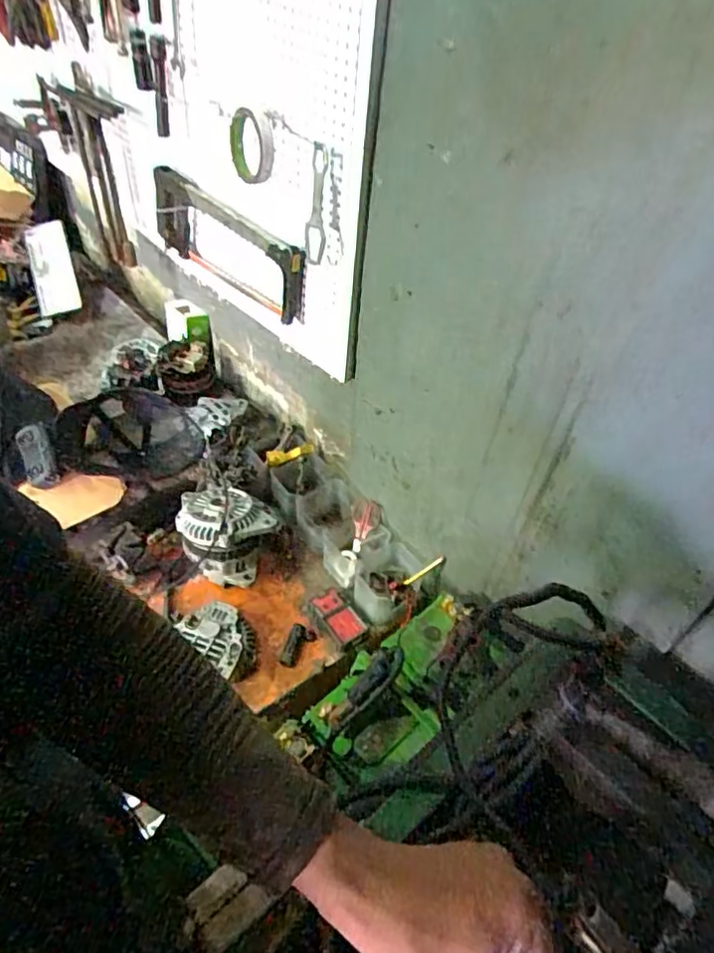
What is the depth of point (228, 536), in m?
0.993
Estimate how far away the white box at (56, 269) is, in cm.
143.0
